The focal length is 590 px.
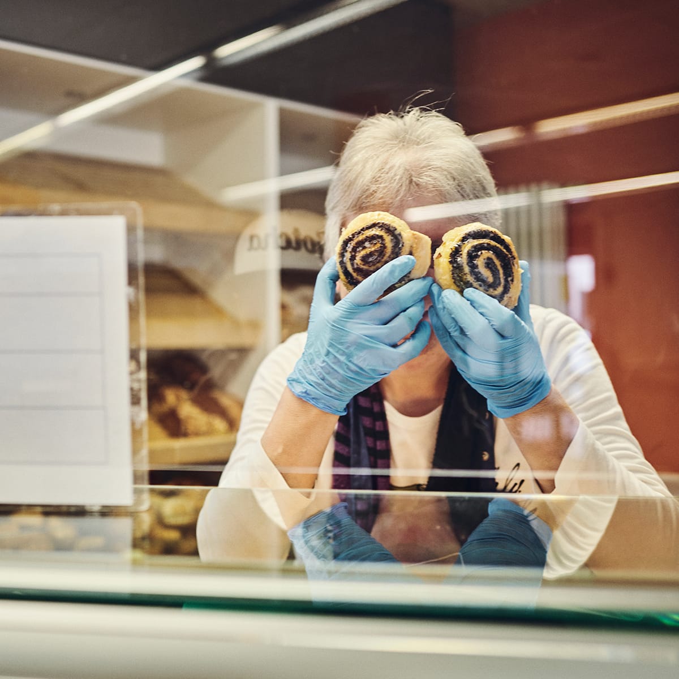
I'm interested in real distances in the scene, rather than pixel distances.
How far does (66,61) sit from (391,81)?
1.99ft

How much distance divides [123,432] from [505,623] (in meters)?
0.62

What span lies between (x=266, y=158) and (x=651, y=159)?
1.87 ft

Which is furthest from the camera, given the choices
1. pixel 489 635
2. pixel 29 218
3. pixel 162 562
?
pixel 29 218

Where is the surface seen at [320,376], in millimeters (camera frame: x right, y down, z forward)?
(-25, 49, 780)

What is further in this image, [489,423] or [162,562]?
[489,423]

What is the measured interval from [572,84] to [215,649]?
78 cm

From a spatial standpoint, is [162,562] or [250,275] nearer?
[162,562]

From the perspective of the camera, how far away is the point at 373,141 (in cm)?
78

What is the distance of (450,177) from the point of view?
2.43 feet

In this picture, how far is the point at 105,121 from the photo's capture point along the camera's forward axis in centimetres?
113

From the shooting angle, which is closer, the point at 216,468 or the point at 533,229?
the point at 533,229

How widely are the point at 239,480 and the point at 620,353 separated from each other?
1.81 feet

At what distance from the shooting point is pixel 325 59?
89 cm

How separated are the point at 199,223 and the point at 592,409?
2.50 feet

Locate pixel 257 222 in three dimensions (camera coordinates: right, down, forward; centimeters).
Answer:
(-13, -19, 97)

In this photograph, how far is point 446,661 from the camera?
1.44ft

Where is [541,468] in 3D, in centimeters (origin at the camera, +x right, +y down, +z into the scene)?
(26, 16, 75)

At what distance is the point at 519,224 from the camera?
757 millimetres

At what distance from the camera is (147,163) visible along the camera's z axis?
112 centimetres

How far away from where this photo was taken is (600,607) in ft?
1.49

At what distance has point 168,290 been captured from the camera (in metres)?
1.18

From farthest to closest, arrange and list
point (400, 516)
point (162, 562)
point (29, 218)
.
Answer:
point (29, 218)
point (400, 516)
point (162, 562)
